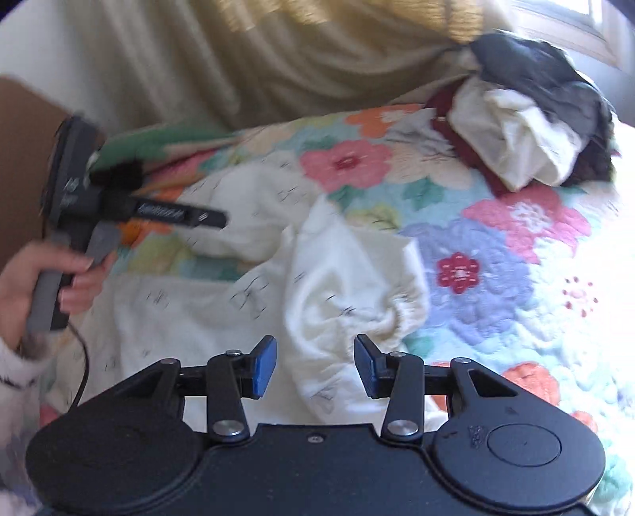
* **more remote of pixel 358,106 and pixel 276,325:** Pixel 358,106.
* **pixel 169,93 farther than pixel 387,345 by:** 19 inches.
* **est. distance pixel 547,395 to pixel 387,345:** 6 inches.
